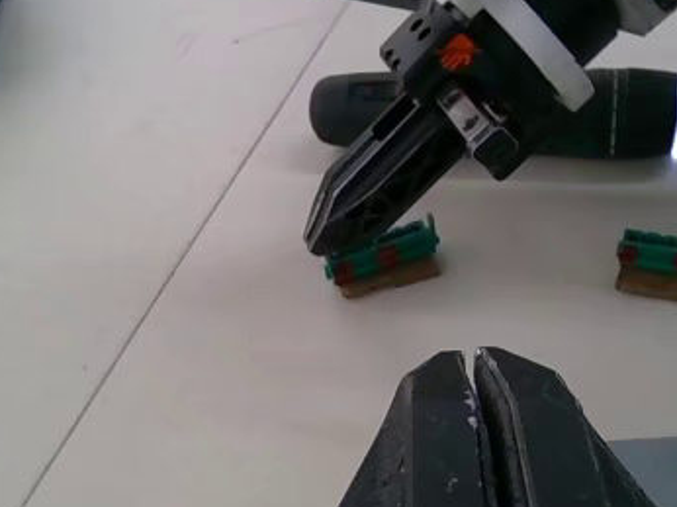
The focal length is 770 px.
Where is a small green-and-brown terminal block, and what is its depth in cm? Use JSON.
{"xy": [398, 257], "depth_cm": 29.8}
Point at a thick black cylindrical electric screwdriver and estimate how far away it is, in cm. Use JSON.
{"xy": [636, 114], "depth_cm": 31.4}
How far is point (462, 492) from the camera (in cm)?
6.6
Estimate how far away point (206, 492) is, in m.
0.251
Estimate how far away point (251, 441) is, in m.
0.262
